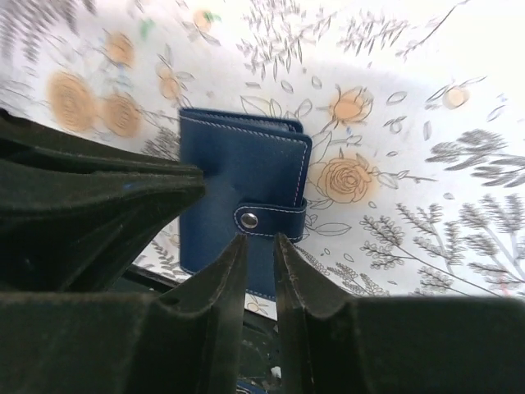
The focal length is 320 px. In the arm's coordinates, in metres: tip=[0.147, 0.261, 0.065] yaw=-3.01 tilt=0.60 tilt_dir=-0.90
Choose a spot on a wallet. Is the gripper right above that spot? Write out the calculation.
Wallet: pixel (252, 159)
Spot straight below the gripper: (279, 217)
Gap right in the image ≈ -0.016 m
Gap up in the image ≈ 0.031 m
Image right, in the arm's axes = (cos(yaw), sin(yaw)) = (cos(-3.01), sin(-3.01)) = (-0.991, -0.131)
Image up, in the arm's axes = (-sin(yaw), cos(yaw)) = (0.131, -0.991)
Move = gap right × image right + gap up × image up = -0.016 × (-0.991, -0.131) + 0.031 × (0.131, -0.991) = (0.020, -0.029) m
Goal = tip + move = (0.147, 0.261) + (0.020, -0.029) = (0.167, 0.232) m
Distance to move = √(0.020² + (-0.029)²) = 0.035 m
Lined up (within 0.02 m)? 0.035 ≥ 0.02, so no
